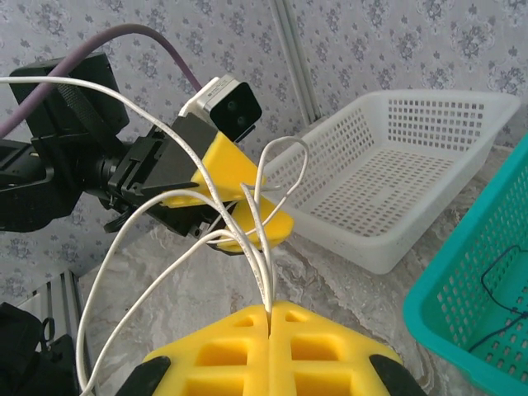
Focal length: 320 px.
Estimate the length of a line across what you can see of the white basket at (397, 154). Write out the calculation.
Physical size: about 33.0 cm
Opposite edges: (314, 241), (446, 90)
Size in the image = sqrt((446 - 314)^2 + (241 - 90)^2) = 201 px
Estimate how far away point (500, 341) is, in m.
0.306
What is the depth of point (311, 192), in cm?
56.9
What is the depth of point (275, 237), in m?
0.239
